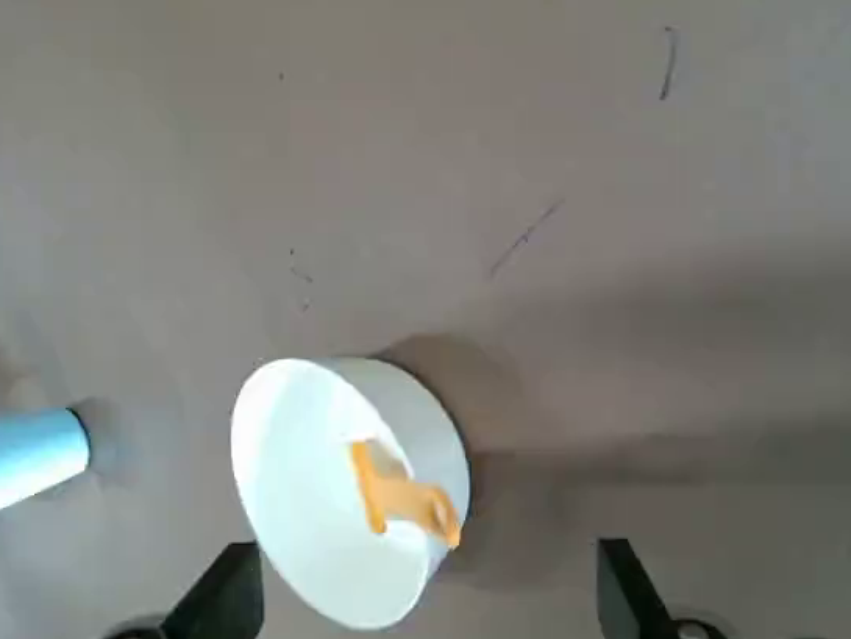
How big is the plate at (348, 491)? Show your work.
Actual size: about 11.5 cm
Opposite edges: (351, 358), (351, 627)
Apparent size = 627 - 358 = 269 px
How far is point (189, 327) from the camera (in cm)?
37.1
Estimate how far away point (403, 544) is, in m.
0.280
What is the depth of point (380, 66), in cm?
24.5
